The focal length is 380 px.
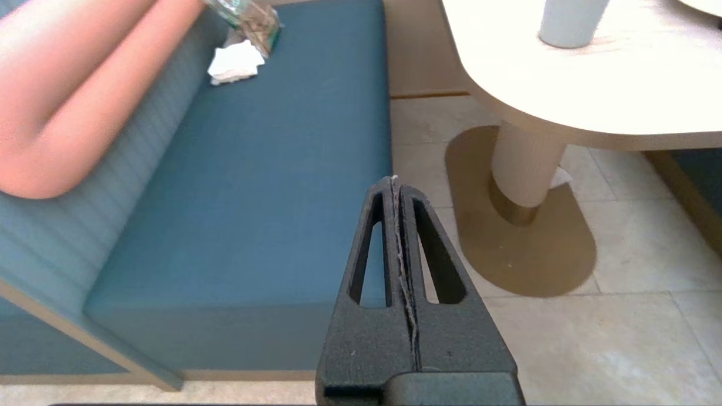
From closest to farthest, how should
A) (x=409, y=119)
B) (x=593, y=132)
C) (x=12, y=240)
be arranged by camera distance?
(x=593, y=132) < (x=12, y=240) < (x=409, y=119)

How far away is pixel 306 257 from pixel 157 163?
457 millimetres

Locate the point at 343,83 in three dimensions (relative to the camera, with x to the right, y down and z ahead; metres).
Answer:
(-0.045, -0.306, 0.979)

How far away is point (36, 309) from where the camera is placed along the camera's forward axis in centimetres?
59.7

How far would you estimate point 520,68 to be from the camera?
0.43 m

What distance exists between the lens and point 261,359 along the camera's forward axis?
80.1cm

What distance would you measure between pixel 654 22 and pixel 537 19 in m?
0.14

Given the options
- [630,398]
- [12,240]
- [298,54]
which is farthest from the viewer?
[298,54]

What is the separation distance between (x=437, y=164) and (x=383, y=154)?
63.1 cm

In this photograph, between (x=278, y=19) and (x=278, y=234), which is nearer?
(x=278, y=234)

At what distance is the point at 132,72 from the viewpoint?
2.417 feet

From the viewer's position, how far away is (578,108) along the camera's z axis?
1.241ft

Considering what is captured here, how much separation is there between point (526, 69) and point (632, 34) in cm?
15.1

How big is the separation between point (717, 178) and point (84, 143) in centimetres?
151.3

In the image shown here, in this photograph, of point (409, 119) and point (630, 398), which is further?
point (409, 119)

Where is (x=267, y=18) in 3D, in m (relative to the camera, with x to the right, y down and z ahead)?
(-0.285, -0.561, 1.164)

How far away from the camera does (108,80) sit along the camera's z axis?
68.6cm

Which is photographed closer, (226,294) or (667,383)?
(226,294)

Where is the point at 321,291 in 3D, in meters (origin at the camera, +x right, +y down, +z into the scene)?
(-0.062, 0.137, 0.599)

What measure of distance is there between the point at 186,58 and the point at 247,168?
413mm

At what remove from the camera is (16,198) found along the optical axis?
0.55 m

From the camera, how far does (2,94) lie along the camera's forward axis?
506 mm

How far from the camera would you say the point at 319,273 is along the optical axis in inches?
24.33
